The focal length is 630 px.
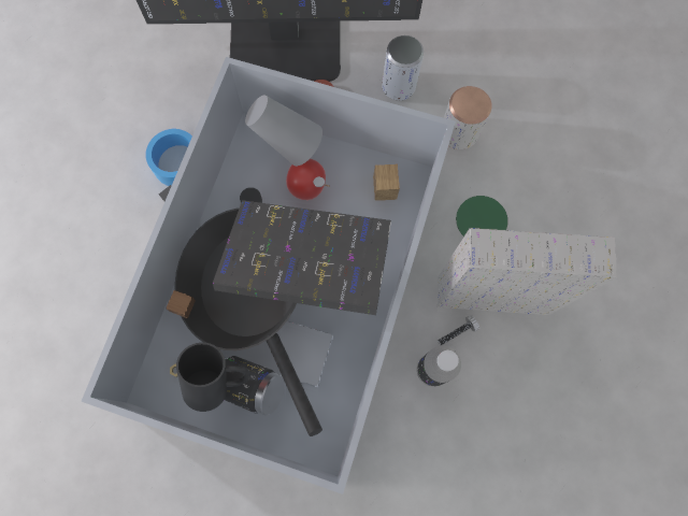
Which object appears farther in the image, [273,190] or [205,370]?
[273,190]

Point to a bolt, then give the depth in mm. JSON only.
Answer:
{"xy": [460, 330], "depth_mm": 1087}

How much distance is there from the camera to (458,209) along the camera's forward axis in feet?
3.814

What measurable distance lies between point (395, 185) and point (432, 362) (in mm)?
330

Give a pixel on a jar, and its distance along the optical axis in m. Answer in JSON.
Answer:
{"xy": [256, 389], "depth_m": 0.977}

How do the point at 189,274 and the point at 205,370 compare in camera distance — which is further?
the point at 189,274

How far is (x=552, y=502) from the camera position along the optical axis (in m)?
1.032

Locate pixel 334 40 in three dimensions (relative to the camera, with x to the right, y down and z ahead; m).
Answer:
(-0.018, -0.433, 1.249)

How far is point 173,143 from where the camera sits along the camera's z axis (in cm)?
118.4

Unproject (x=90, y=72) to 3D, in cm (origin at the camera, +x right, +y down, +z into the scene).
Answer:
(-50.6, -37.1, 123.5)

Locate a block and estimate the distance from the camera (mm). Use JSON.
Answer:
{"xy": [386, 182], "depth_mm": 1119}

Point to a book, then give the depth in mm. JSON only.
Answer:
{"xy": [305, 257], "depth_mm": 952}

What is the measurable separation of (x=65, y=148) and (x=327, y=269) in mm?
615

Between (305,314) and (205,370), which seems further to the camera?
(305,314)

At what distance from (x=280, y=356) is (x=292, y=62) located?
600 millimetres

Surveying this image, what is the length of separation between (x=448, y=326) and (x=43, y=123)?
0.866 metres

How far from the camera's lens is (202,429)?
3.425 feet

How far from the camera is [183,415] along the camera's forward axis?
105.6cm

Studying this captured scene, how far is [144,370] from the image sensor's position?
1076 millimetres

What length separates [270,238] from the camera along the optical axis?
38.34 inches

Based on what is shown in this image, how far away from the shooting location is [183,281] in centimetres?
107.4
